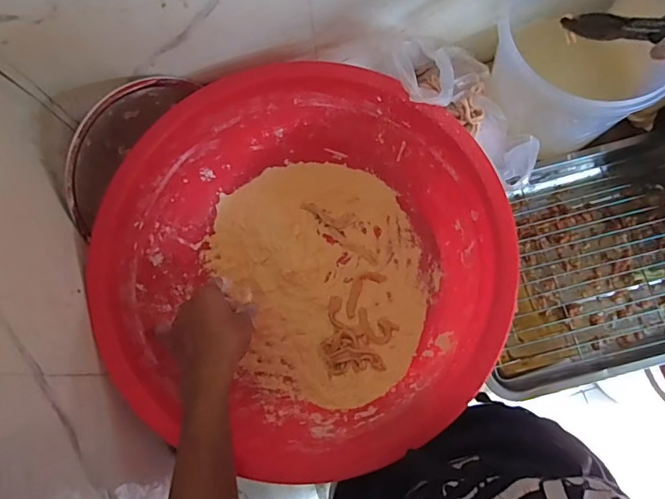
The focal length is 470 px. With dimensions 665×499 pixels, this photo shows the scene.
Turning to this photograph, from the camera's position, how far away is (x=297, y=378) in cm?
61.8

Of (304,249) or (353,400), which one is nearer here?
(353,400)

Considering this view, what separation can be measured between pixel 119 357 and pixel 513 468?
15.44 inches

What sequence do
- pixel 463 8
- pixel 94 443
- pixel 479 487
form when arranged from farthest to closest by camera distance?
pixel 463 8, pixel 94 443, pixel 479 487

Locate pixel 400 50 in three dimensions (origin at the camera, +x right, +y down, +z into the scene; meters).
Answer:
(0.076, -0.218, 0.523)

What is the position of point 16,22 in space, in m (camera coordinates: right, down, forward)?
(-0.281, -0.203, 0.440)

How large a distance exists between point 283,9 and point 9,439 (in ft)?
1.524

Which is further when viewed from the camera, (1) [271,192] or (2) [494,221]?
(1) [271,192]

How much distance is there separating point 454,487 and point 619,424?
105.8cm

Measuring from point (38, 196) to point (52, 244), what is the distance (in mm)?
50

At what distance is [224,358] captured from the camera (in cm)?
44.4

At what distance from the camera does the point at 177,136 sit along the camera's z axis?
555 mm

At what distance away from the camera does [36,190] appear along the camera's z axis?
47.7 centimetres

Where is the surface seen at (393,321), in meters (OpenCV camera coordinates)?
(0.083, 0.096, 0.621)

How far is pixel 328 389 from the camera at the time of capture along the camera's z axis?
1.942 feet

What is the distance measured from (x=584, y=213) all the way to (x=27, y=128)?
68.2 centimetres

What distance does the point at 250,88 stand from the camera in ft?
1.824

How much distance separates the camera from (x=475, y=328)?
0.500 m

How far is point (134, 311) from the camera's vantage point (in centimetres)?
53.3

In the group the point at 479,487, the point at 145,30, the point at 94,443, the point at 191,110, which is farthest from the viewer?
the point at 191,110

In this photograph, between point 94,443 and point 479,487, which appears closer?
point 479,487

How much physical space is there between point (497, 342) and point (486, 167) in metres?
0.185

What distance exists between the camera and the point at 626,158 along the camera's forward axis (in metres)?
0.660
